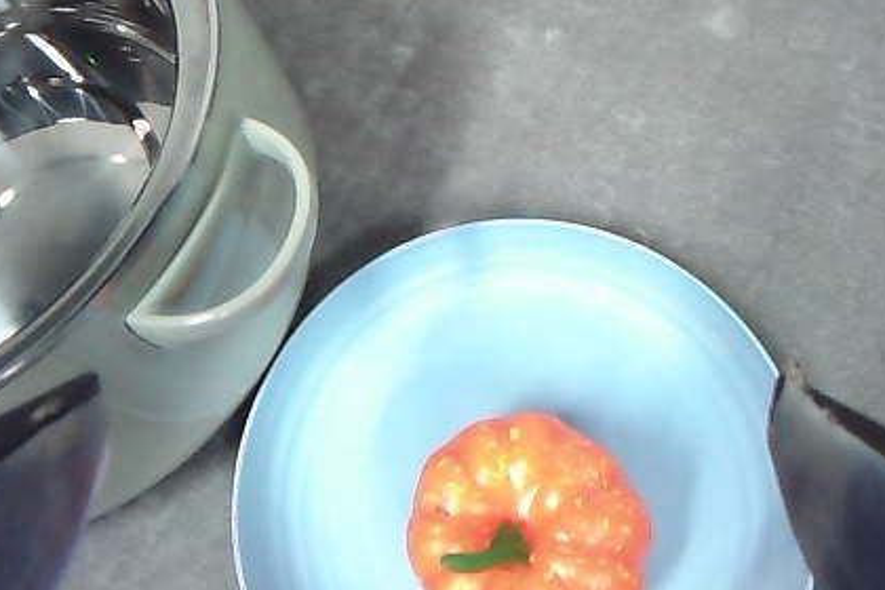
**Under 5.9 in from my fingertips to the blue plate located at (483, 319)?**
No

